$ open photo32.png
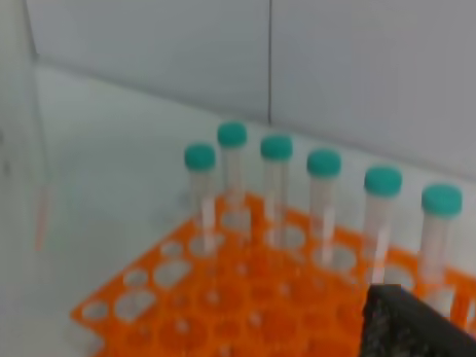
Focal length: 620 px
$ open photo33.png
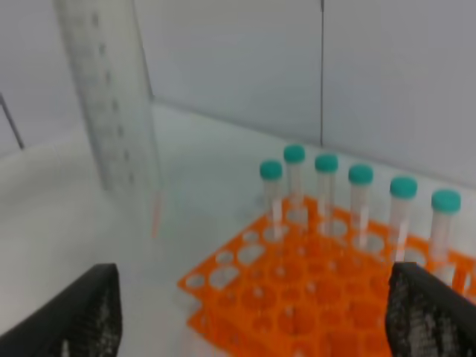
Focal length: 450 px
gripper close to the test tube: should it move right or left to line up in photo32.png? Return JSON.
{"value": "right"}
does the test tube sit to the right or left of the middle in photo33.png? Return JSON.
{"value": "right"}
